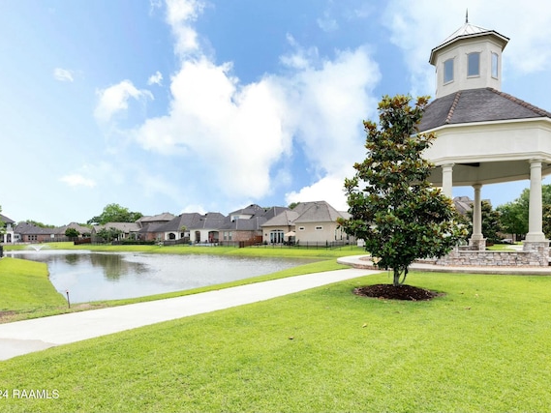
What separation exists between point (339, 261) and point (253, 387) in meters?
14.7

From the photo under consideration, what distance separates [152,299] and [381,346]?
713 centimetres

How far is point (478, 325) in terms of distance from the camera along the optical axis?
589 centimetres

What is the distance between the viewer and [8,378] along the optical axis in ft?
13.6

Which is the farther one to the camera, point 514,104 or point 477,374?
point 514,104

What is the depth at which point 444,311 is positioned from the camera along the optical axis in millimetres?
6870

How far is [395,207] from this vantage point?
28.7 ft

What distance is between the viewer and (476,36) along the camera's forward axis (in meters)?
17.0

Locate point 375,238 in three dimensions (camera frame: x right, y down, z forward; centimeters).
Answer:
(258, 83, 869)

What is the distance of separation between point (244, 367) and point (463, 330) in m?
3.81

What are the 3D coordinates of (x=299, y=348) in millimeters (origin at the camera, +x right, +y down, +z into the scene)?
(350, 2048, 4863)

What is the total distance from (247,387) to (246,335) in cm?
170

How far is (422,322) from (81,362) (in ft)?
18.0

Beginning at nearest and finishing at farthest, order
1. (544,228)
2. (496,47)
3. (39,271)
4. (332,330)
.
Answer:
(332,330)
(496,47)
(39,271)
(544,228)

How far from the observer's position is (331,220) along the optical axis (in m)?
41.9

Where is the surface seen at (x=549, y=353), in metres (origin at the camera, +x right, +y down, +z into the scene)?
(3.84, 2.06, 4.66)

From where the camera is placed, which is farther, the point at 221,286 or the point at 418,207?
the point at 221,286

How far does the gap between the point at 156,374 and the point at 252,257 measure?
93.3 feet

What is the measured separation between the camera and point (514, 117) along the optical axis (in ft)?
46.4

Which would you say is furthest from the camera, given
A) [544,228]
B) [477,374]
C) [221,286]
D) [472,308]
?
[544,228]

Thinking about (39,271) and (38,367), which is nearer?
(38,367)

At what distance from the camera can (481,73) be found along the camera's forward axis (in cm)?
1724

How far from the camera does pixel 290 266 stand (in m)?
22.9
